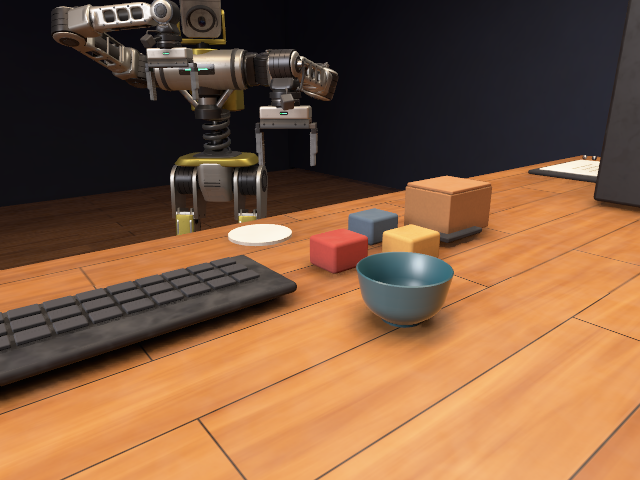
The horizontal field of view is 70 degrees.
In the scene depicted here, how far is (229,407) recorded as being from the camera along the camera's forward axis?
50.0 centimetres

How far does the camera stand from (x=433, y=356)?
1.941ft

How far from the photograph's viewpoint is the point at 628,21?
3.937ft

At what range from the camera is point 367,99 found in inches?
218.43

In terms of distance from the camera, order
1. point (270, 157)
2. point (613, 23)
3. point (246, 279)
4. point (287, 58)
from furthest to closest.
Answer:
point (270, 157) > point (613, 23) > point (287, 58) > point (246, 279)

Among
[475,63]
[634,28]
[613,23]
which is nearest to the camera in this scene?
[634,28]

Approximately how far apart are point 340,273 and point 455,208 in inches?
12.92

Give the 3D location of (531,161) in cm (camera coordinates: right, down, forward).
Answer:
(189.5, -70.3, 410.7)

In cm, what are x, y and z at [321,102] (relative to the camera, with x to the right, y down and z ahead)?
(2.0, -187.1, 623.8)

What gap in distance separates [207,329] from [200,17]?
1119mm

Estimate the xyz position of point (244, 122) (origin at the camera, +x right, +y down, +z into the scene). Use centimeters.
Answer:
(-107.3, -167.0, 651.3)

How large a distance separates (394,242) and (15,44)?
5.421 m

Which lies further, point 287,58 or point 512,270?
point 287,58

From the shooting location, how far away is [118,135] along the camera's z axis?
5.528m

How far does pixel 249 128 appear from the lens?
658.4cm

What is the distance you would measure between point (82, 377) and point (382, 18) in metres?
5.366

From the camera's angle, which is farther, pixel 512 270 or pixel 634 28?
pixel 634 28

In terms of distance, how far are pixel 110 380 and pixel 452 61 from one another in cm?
469.8

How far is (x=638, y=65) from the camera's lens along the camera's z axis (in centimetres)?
120.2

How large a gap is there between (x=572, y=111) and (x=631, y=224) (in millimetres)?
3072

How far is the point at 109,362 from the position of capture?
0.585m

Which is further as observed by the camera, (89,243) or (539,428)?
(89,243)

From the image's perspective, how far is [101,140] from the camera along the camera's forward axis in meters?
5.426
